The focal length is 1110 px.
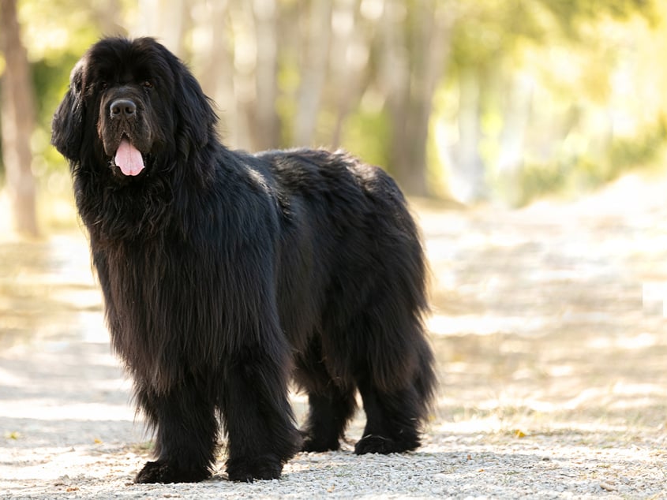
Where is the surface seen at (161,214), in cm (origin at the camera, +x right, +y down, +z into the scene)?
(-88, -18, 569)

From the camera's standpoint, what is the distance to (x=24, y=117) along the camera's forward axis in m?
21.8

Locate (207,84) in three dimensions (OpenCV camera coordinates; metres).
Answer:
(-2.17, -2.85, 19.14)

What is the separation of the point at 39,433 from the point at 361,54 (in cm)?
2587

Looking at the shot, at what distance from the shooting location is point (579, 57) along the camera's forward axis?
4207 centimetres

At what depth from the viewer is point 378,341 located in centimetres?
683

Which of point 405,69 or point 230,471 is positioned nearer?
point 230,471

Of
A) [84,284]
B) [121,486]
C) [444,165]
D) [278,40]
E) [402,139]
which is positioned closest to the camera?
[121,486]

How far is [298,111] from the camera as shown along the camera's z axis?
97.2ft

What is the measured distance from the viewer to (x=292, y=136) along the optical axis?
118 feet

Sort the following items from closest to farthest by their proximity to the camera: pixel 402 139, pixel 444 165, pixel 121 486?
1. pixel 121 486
2. pixel 402 139
3. pixel 444 165

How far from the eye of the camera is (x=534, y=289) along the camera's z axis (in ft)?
58.6

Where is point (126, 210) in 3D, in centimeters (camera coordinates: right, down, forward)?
(-106, -20, 571)

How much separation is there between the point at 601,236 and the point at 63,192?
16.2 meters

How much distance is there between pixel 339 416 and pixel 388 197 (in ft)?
4.73

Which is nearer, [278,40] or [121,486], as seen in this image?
[121,486]

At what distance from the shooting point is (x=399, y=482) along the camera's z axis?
559 centimetres

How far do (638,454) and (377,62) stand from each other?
3503cm

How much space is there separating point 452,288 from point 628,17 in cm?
1139

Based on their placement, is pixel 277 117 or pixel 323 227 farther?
pixel 277 117

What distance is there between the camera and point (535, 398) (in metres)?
9.88

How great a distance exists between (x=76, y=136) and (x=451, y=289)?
12274 millimetres

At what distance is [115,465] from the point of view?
672 centimetres
